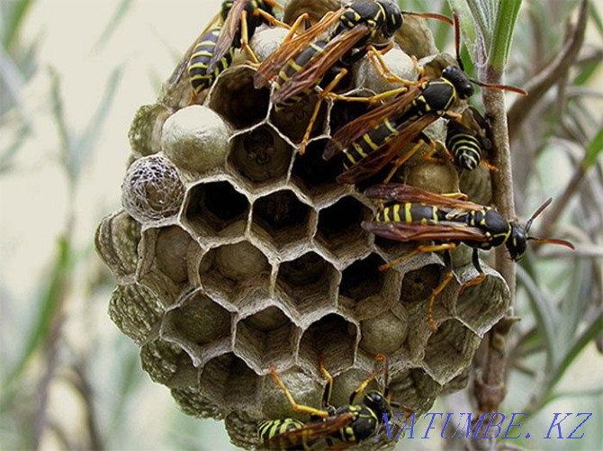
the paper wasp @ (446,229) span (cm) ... 1.7
